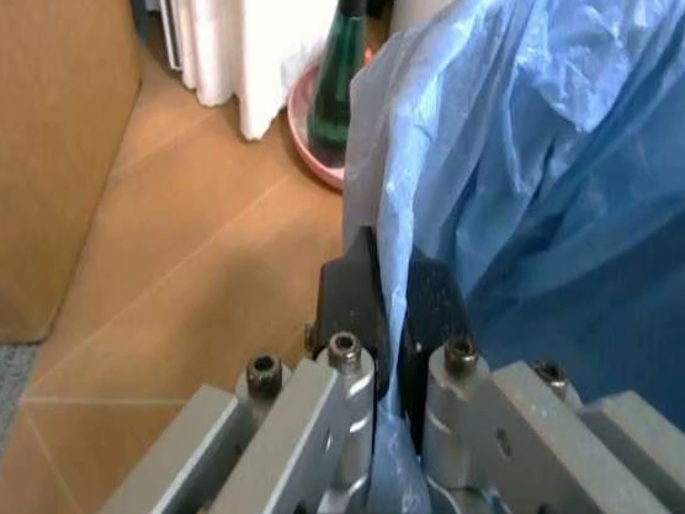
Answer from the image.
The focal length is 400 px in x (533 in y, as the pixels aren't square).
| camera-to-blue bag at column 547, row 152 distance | 17.2 cm |
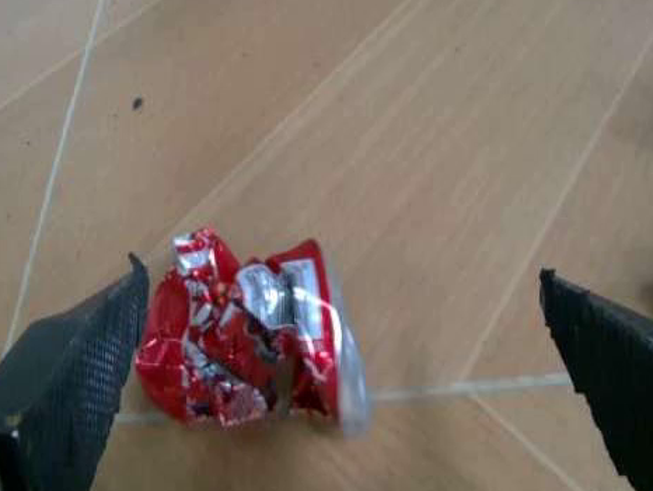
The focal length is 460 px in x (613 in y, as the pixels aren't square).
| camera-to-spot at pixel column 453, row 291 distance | 21.9 cm |
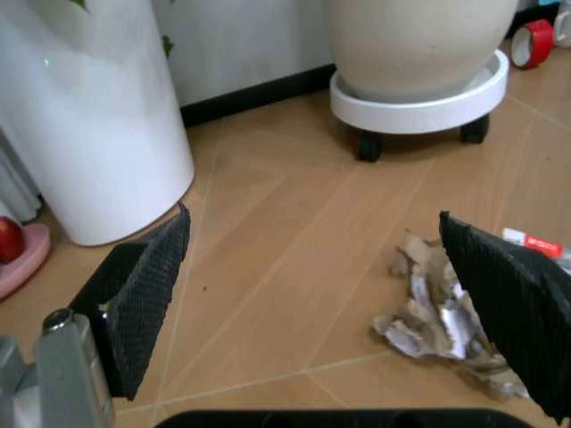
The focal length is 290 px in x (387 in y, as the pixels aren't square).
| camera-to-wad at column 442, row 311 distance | 32.8 cm |
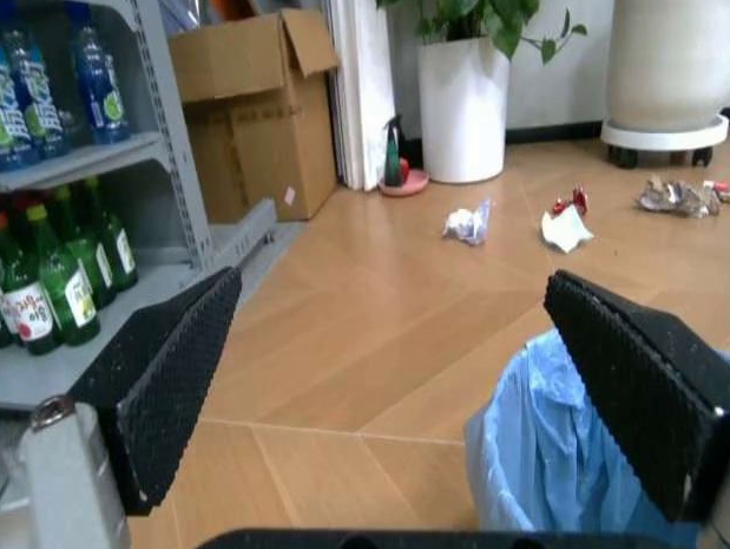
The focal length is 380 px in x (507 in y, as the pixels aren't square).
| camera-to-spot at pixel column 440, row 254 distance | 111.1 cm |
